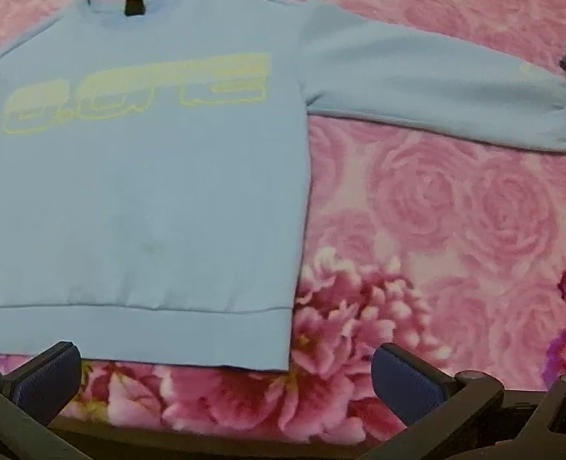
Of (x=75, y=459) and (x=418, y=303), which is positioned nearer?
(x=75, y=459)

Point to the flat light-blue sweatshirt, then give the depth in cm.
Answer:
(125, 191), 48.4 cm

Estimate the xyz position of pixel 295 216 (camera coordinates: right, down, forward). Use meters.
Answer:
(0.012, -0.013, 0.449)

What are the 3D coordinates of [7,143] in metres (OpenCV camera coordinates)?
(-0.361, -0.117, 0.527)

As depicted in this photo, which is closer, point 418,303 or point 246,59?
point 418,303

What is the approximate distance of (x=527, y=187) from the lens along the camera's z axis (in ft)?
1.527

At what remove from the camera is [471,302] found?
418 millimetres

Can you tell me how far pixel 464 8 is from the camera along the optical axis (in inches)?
23.17

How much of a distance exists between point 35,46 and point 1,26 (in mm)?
132

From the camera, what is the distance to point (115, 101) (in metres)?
0.543

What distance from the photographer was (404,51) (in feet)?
1.780

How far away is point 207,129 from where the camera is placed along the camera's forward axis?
1.674 feet

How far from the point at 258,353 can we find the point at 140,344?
0.113m

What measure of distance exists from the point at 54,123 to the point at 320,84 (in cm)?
34.1

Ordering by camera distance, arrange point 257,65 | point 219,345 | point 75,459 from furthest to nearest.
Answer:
point 257,65 > point 219,345 > point 75,459

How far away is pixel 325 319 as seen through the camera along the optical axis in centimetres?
42.0

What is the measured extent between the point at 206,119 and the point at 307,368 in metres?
0.297

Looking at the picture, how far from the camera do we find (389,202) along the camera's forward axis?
1.525ft
